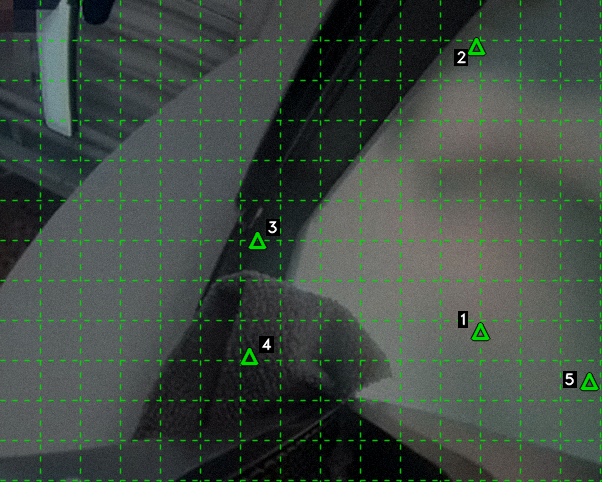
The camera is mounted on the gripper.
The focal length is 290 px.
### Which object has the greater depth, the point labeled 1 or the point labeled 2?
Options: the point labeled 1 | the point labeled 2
the point labeled 2

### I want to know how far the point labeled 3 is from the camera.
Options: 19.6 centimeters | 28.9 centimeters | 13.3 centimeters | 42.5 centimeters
42.5 centimeters

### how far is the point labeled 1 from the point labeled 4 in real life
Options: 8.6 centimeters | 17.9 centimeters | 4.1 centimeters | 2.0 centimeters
8.6 centimeters

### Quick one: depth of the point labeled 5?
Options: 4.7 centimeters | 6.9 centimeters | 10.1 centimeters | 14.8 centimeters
4.7 centimeters

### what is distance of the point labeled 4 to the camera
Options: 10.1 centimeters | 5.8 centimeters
10.1 centimeters

